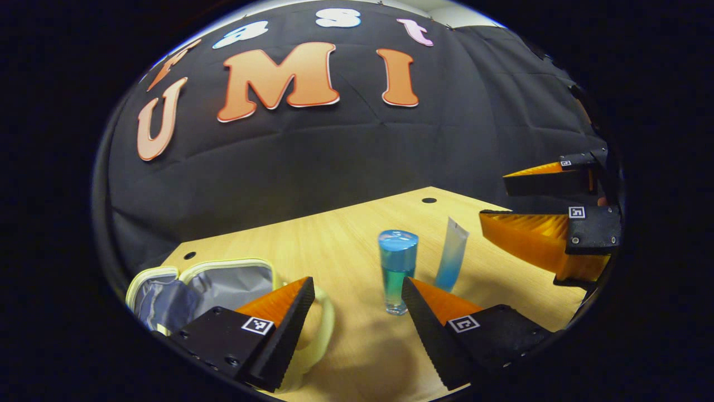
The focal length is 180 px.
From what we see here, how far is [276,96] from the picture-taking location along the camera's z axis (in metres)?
0.41

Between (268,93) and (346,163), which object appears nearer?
(268,93)

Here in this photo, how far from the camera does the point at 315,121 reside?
49.4 cm

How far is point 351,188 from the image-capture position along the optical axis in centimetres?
64.5

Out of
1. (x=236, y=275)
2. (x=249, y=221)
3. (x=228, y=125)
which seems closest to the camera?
(x=236, y=275)

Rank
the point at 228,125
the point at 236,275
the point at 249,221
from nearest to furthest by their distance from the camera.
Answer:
the point at 236,275
the point at 228,125
the point at 249,221

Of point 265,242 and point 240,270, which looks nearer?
point 240,270

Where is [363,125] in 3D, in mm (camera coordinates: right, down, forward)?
(25, -314, 570)

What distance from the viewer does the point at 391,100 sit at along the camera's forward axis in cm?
54.4

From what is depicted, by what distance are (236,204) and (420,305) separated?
1.962 ft

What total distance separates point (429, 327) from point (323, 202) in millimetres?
578

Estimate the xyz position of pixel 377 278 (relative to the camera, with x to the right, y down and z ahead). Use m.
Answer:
(0.038, 0.153, 0.297)

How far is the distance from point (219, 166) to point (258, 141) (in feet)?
0.50

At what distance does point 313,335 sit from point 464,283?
26.3 centimetres

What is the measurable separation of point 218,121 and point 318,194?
0.44m

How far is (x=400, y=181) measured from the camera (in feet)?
2.38

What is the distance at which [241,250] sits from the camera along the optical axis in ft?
1.39

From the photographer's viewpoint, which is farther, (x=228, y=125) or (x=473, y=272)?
(x=228, y=125)

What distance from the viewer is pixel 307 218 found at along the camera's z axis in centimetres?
60.7

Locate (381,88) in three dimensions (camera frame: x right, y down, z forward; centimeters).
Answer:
(9.5, -48.8, 52.7)

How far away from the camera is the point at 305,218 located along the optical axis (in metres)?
0.60

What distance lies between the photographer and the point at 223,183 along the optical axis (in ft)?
1.47

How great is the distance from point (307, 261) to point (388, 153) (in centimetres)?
51.8
